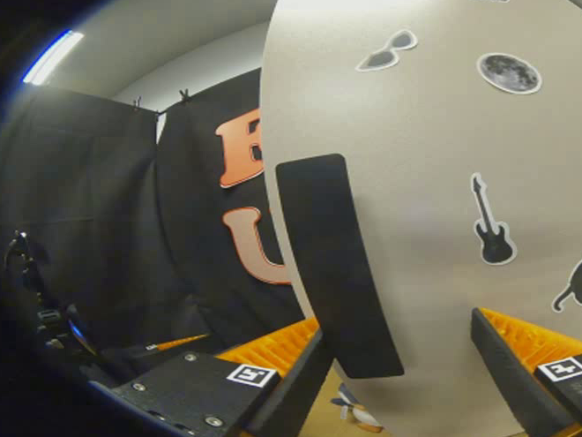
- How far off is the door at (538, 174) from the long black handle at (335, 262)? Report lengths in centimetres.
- The segment joining the long black handle at (335, 262) and the door at (538, 174) has a length of 13.1 cm.
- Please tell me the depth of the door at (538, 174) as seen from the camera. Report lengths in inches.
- The door at (538, 174) lies at roughly 4.4 in from the camera.
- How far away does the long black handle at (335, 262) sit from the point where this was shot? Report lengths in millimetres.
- The long black handle at (335, 262) appears at a camera distance of 122 mm.
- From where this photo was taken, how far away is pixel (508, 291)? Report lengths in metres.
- The estimated depth of pixel (508, 291) from the camera is 0.123 m.
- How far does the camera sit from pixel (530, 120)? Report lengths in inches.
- In camera coordinates, pixel (530, 120) has a depth of 4.4 in.
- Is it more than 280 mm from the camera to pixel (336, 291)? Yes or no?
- no
